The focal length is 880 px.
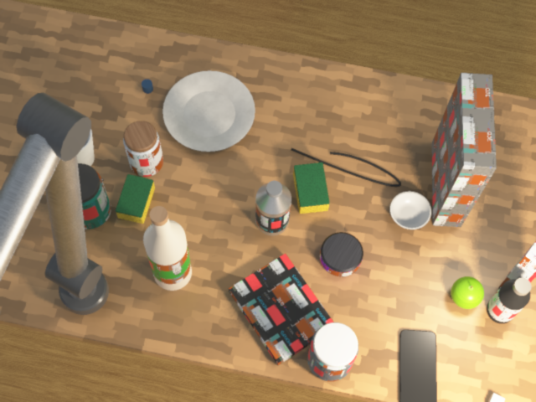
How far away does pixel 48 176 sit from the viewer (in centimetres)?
123.5

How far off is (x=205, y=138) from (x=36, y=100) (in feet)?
2.169

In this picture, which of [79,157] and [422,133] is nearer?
[79,157]

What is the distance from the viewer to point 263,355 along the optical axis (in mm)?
1685

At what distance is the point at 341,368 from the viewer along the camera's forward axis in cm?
157.3

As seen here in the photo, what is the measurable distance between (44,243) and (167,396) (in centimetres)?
78.8

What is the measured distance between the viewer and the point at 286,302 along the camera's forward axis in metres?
1.707

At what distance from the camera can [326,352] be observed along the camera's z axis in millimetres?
1565

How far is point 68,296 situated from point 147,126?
36.6 cm

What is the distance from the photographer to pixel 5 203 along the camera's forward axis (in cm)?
120.7

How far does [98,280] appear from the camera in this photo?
64.54 inches

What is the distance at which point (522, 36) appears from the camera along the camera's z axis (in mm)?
2883

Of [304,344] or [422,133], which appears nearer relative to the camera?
[304,344]

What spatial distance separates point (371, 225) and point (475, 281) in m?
0.239

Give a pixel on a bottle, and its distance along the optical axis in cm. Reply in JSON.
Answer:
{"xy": [167, 250], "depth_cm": 155.1}

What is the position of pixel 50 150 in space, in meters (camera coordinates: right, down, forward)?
(-0.303, -0.071, 1.224)

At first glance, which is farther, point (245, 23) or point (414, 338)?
point (245, 23)

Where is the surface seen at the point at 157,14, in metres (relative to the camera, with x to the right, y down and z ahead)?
(-0.363, -0.614, 2.887)
